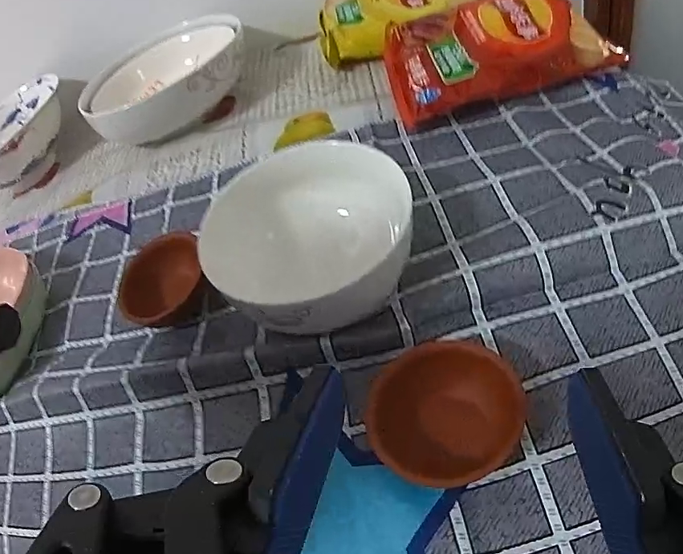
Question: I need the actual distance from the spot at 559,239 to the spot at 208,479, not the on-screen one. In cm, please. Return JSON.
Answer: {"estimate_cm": 24.0}

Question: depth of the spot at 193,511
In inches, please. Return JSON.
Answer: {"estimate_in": 2.8}

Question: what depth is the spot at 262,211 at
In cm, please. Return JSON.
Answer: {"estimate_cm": 30.7}

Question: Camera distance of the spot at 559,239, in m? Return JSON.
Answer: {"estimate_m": 0.260}

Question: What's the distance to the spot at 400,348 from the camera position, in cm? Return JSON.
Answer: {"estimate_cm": 26.3}

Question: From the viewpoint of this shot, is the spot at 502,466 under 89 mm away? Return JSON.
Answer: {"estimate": false}

